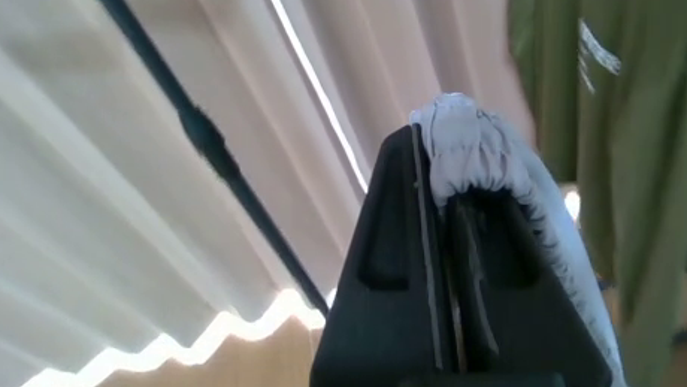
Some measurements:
The range from the camera to the point at 147,348 is 1.257 m.
The point at 312,12 is at a depth of 0.648 m.
The real-world distance between the point at 681,357 and the point at 254,336 is approximately 0.955 m.
